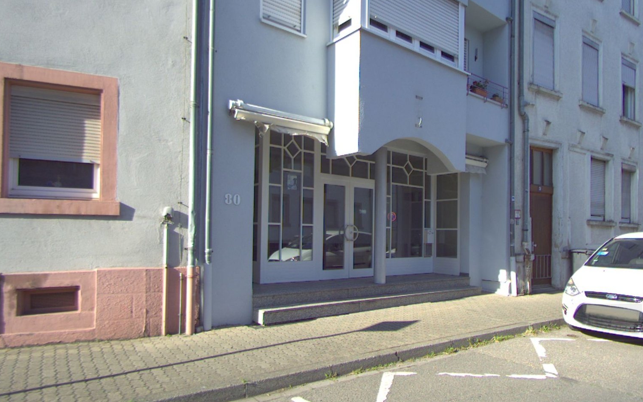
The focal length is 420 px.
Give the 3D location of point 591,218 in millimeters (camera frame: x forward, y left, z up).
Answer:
(11968, -7842, -482)

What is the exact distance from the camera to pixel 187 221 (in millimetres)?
5787

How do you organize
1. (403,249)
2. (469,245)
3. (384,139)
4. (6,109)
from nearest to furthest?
1. (6,109)
2. (384,139)
3. (469,245)
4. (403,249)

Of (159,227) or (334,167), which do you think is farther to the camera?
(334,167)

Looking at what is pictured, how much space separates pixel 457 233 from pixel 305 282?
4208 mm

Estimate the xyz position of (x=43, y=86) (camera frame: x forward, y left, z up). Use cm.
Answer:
(546, 349, 138)

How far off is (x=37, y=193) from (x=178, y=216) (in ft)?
5.54

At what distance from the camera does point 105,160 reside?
18.1 feet

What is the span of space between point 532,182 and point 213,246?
849 centimetres

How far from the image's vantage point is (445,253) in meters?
11.1

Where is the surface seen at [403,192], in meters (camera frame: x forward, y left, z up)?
(11.60, -2.27, 0.23)

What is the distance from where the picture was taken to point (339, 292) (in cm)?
741

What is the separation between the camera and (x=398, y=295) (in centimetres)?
794

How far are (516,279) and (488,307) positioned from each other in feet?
9.01

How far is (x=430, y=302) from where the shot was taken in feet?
26.2

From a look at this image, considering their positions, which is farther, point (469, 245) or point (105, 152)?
point (469, 245)

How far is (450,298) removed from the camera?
864 centimetres

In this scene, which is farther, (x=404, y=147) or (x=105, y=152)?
(x=404, y=147)

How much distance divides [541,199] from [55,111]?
10833 mm

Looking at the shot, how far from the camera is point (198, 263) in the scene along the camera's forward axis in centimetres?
590

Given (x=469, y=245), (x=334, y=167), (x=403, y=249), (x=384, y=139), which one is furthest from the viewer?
(x=334, y=167)

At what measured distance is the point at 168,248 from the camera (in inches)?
224

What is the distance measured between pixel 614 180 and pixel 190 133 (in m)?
13.1
